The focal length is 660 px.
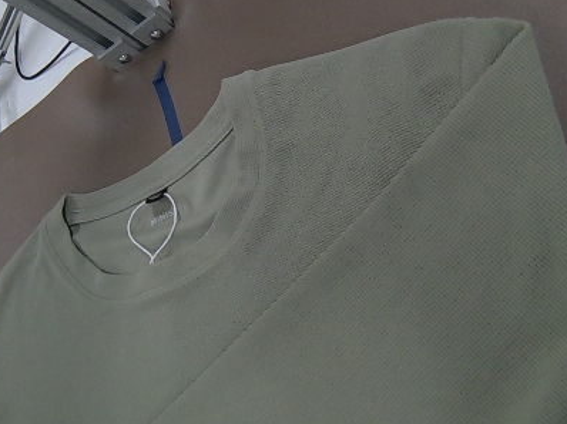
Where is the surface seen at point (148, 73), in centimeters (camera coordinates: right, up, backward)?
(-10.3, 10.6, -50.4)

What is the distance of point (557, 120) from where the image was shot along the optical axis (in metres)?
0.342

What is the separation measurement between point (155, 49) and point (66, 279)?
0.189m

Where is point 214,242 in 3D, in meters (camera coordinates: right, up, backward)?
(-0.046, -0.020, -0.437)

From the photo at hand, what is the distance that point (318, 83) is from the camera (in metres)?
0.426

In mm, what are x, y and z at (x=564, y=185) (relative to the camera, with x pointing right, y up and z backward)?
(139, 13, -333)

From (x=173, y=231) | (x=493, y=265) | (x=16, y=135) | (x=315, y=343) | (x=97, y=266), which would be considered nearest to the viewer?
(x=493, y=265)

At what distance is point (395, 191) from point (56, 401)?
0.960 ft

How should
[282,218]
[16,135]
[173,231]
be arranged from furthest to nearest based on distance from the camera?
[16,135]
[173,231]
[282,218]

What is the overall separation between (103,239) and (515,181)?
0.965ft

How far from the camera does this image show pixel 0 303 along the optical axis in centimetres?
53.0

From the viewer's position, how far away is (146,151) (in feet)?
1.605

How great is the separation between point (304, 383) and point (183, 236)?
0.448ft

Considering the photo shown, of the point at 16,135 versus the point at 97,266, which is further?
the point at 16,135

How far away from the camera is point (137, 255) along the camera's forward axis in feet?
1.538

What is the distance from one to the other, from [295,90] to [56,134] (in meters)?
0.226

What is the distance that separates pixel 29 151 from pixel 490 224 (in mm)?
391

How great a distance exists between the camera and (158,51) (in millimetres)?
501

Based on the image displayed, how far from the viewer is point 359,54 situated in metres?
0.415

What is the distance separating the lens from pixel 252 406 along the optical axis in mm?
392

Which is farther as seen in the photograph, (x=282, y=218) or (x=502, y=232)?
(x=282, y=218)

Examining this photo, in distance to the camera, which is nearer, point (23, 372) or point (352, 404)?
point (352, 404)

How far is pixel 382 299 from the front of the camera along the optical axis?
0.368 meters
